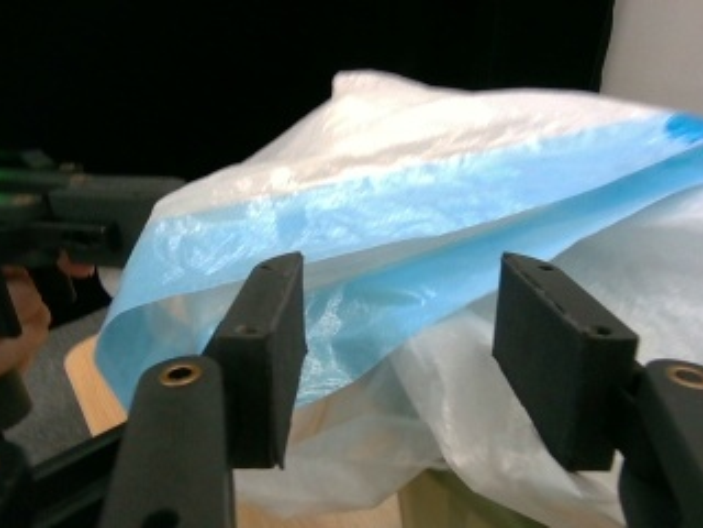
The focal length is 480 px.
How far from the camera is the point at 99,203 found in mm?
143

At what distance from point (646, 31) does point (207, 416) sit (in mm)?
1961

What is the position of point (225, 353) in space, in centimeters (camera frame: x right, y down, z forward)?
(-1.9, 1.4, 7.4)

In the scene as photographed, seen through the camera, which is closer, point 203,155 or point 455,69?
point 203,155

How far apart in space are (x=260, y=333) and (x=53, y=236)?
0.101 m

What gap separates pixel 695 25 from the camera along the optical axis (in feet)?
4.740

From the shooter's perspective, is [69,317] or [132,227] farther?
[69,317]

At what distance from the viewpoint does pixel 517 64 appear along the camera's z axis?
1520mm

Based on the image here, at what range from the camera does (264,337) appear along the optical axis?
0.074 meters

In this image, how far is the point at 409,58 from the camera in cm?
133.1

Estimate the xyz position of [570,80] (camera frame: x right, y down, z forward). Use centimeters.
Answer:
(76.6, -64.3, 165.0)

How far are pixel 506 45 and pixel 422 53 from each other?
1.015 ft

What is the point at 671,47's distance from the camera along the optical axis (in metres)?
1.515

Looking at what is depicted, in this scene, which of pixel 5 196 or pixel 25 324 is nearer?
pixel 5 196

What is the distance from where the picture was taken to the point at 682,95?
1547mm

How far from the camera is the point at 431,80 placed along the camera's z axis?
1.402 m

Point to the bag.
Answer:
(389, 254)

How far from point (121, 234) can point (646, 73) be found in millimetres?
1922
